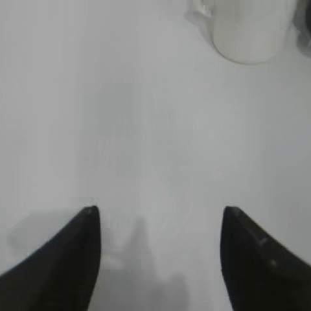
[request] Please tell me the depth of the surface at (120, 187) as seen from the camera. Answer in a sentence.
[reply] I'd say 306 millimeters.
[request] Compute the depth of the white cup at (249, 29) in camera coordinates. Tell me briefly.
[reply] Roughly 344 millimeters.
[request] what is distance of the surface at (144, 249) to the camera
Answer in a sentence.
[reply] The depth is 275 millimeters.
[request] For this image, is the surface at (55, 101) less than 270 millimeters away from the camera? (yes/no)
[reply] no
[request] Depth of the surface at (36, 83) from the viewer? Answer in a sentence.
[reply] I'd estimate 382 millimeters.
